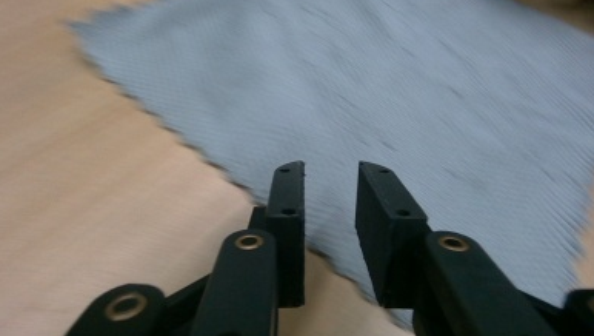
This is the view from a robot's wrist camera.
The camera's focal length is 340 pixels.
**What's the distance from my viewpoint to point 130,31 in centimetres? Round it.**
Roughly 17 cm

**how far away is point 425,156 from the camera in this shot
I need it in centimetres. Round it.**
Roughly 15 cm

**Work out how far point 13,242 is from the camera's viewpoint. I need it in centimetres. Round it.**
Roughly 11 cm

